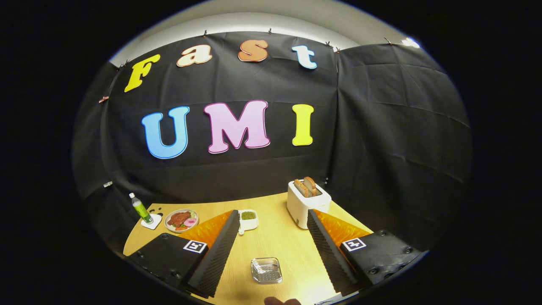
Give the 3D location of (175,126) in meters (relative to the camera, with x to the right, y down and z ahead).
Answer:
(-0.527, -0.192, 0.588)

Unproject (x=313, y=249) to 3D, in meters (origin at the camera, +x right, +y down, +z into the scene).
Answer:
(0.136, 0.365, 0.371)

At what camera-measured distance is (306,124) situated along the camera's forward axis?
838 mm

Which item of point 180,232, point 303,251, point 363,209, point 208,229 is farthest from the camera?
point 363,209

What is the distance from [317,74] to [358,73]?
0.34 metres

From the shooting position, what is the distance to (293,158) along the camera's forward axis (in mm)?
861

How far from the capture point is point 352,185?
2.912 feet

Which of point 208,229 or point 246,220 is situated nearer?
point 208,229

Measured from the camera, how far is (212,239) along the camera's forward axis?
7.9cm

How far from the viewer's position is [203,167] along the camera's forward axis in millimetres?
698

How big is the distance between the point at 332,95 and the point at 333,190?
0.84 m

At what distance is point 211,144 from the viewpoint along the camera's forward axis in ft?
2.22

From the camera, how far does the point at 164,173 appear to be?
24.79 inches

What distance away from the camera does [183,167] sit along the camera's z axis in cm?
66.0

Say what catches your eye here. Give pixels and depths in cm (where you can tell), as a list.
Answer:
- square black-and-white marker tag [194, 246]: 5.8 cm
- green bottle [141, 209]

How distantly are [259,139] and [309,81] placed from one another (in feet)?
1.84

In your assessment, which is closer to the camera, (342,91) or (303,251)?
(303,251)

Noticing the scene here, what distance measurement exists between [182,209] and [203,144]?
43.4 centimetres
